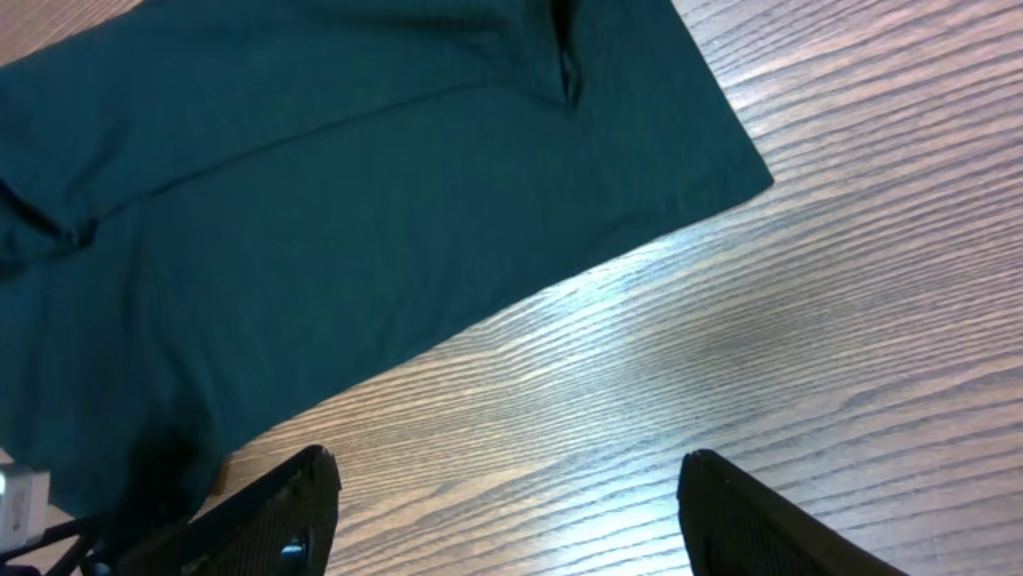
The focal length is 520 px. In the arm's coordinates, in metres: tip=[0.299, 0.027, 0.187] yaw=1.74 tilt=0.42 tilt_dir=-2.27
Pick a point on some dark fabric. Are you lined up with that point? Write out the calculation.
Dark fabric: pixel (310, 175)
Where the gripper would land: (609, 312)
Offset right in the picture: about -0.190 m
Offset up in the picture: about 0.079 m
Picture right, in the arm's axes = (cos(yaw), sin(yaw)) = (cos(1.74), sin(1.74)) = (-0.168, 0.986)
Picture up, in the arm's axes = (-sin(yaw), cos(yaw)) = (-0.986, -0.168)
Move = offset right * picture right + offset up * picture up = -0.190 * (-0.168, 0.986) + 0.079 * (-0.986, -0.168) = (-0.046, -0.201) m
Target = tip + move = (0.299, 0.027) + (-0.046, -0.201) = (0.253, -0.174) m
Distance to move = sqrt((-0.046)^2 + (-0.201)^2) = 0.206 m
Lined up (within 0.02 m)? 0.206 >= 0.02, so no
